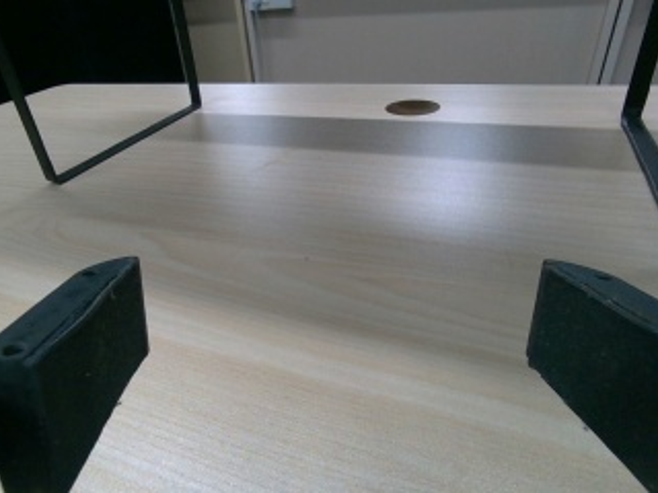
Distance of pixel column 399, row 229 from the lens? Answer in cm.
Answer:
Approximately 31.6 centimetres
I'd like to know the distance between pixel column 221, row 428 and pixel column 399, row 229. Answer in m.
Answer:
Approximately 0.185 metres
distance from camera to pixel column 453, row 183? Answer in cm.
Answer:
Approximately 36.3 centimetres
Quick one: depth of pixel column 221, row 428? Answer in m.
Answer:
Approximately 0.183 metres
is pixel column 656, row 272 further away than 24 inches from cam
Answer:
No
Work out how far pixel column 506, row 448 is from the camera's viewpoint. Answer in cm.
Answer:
Approximately 17.5 centimetres
